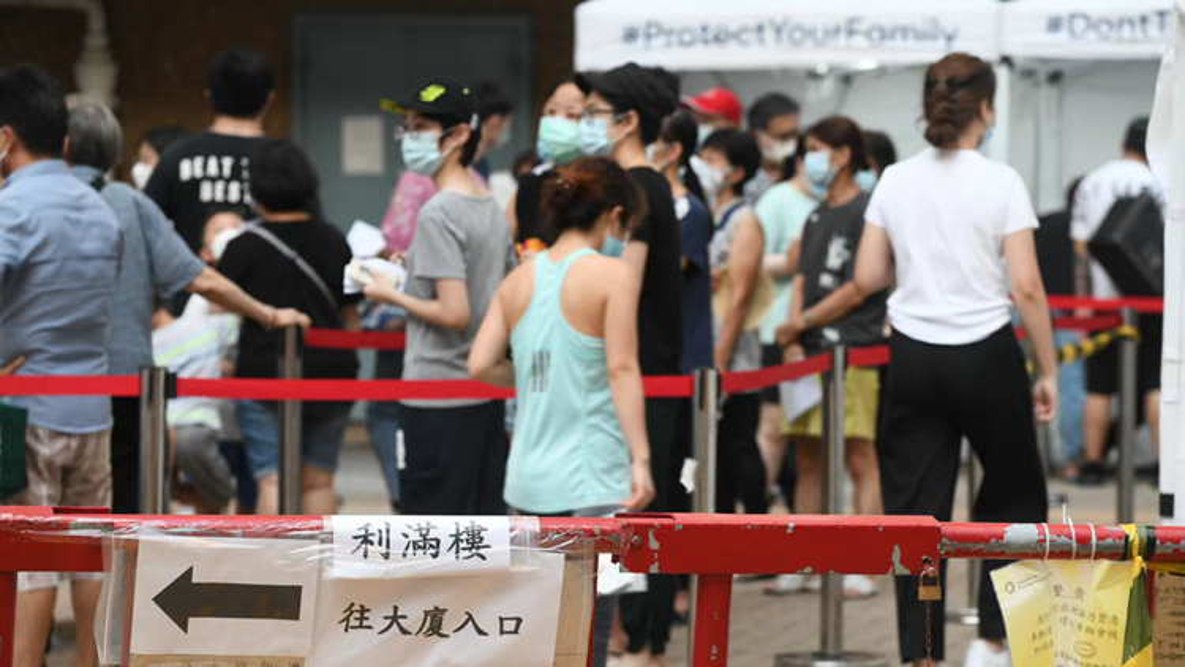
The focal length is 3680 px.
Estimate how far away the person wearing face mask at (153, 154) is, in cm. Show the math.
Edges: (182, 126), (134, 185)
Real span: about 36.0 cm
Apparent span = sqrt((182 - 134)^2 + (185 - 126)^2) = 76 px
Depth = focal length * real span / apparent span = 3680 * 36.0 / 76 = 1743.2 cm
